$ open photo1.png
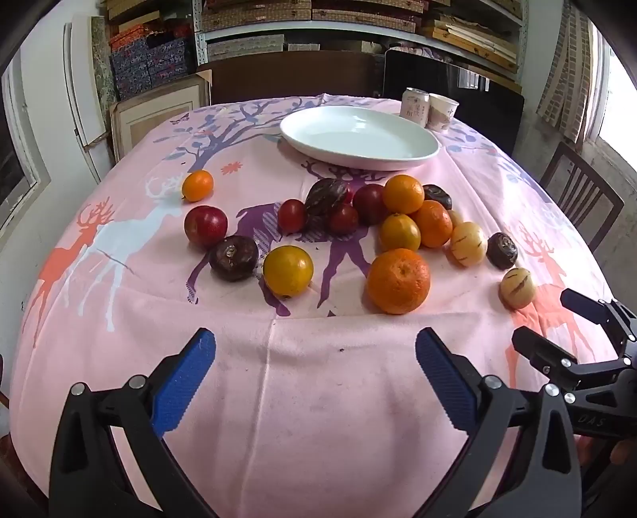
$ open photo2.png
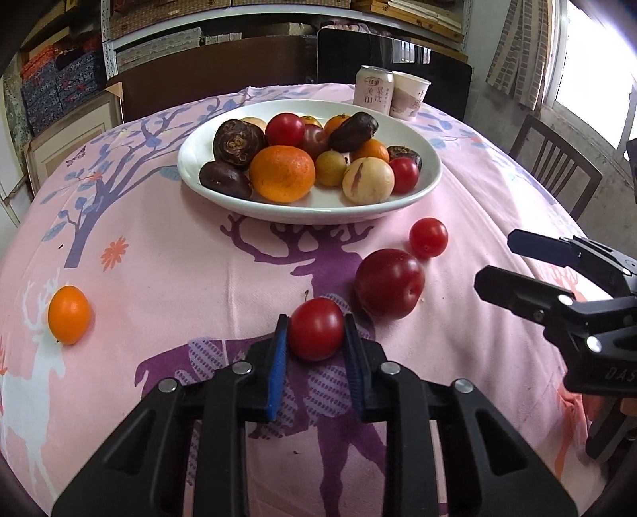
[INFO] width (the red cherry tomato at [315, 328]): 0.025m
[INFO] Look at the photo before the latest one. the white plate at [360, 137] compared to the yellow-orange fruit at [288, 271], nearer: the yellow-orange fruit
